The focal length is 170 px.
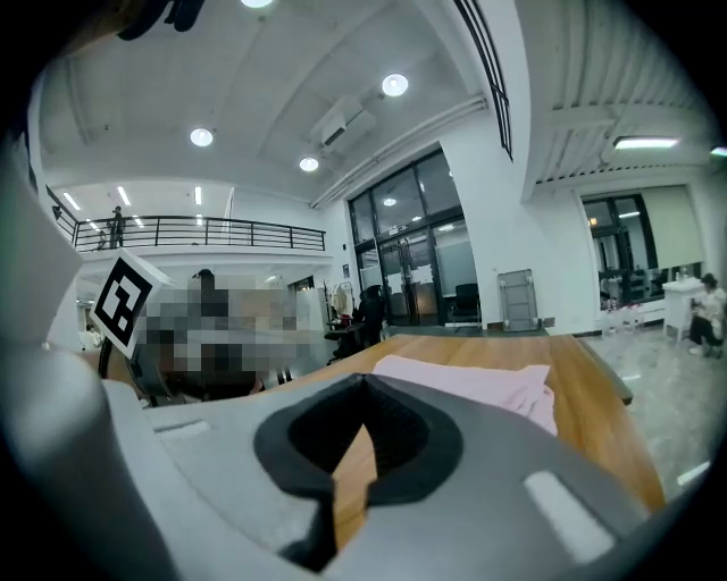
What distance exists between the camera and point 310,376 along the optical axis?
0.68 metres

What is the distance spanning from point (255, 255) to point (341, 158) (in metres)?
4.14

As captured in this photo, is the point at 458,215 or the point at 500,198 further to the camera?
the point at 458,215

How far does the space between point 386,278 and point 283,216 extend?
401.2 cm

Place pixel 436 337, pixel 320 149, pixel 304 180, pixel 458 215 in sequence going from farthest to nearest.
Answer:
pixel 304 180 → pixel 320 149 → pixel 458 215 → pixel 436 337

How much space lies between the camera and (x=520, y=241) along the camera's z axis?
8.202ft

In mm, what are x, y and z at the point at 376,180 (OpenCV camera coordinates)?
(367, -3381, 4743)

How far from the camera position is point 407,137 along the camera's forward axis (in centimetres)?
333.8

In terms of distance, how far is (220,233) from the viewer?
12.191ft

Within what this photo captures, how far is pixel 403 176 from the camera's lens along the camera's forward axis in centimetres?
435.5

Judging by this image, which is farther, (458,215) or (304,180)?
(304,180)

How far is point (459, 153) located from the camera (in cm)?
295.3

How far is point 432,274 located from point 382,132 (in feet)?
13.83

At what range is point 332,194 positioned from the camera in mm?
5387

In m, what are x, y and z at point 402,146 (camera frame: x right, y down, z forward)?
(1.004, -3.798, 3.681)

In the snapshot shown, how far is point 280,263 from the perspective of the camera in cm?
486.2

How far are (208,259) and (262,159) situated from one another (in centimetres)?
343.2
